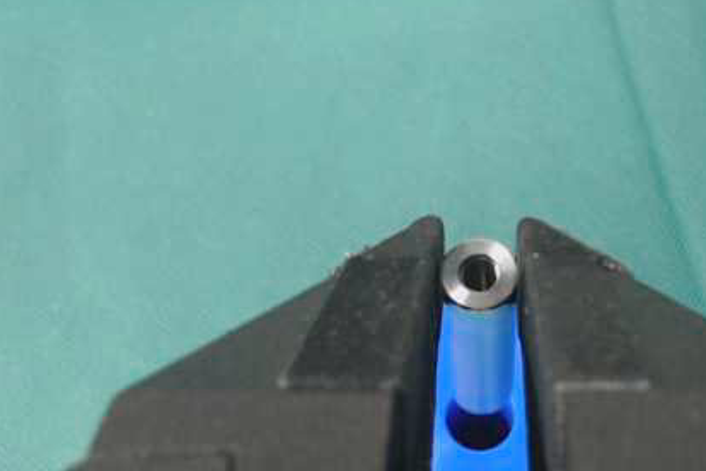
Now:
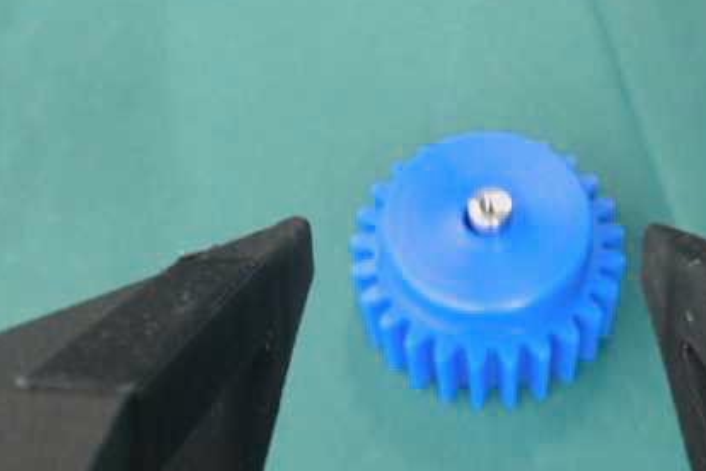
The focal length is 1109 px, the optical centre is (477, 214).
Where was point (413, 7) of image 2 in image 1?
[388, 58]
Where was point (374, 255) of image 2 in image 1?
hidden
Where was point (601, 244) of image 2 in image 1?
hidden
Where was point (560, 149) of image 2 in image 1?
hidden
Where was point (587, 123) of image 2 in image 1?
[611, 224]
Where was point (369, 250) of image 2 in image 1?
hidden
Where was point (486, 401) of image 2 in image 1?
out of view
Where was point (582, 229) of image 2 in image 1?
hidden
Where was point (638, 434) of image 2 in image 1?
out of view
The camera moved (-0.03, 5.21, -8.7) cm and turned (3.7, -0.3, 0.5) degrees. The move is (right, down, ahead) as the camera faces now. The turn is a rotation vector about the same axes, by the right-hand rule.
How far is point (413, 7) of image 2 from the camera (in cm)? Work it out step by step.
Match in image 1: (388, 58)
Lens distortion: small
Without the rotation = (388, 58) rotated by (-3.7, 0.3, -0.5) degrees = (393, 131)
Disparity in y = 131 − 7 = 124 px
Pixels from centre = 131 − 214 = -83 px
Depth = (focal length × move down − pixels from centre × move ahead) / disparity = (1109 × 5.21 − (-83) × (-8.7)) / 124 = (5777.89 − 722.1) / 124 = 5055.79 / 124 = 40.8 cm
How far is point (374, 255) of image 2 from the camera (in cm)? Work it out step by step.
Match in image 1: hidden, so can't triangulate
Depth ≈ 31.8 cm
